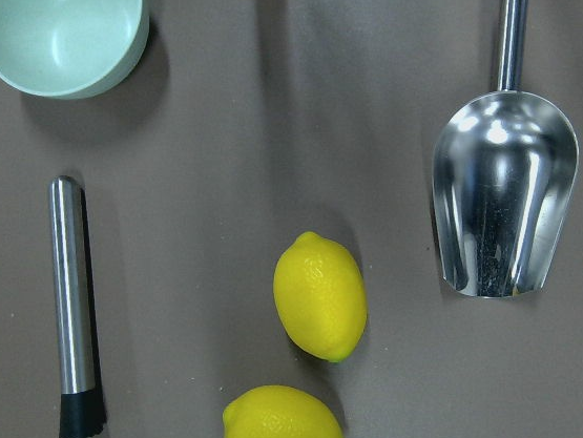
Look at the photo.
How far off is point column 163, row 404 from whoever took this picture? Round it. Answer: About 39 centimetres from the camera.
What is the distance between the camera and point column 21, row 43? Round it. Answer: The camera is 40 centimetres from point column 21, row 43.
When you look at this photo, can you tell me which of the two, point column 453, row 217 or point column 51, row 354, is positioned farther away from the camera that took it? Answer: Point column 51, row 354 is further.
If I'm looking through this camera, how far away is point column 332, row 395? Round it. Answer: That's 37 centimetres.
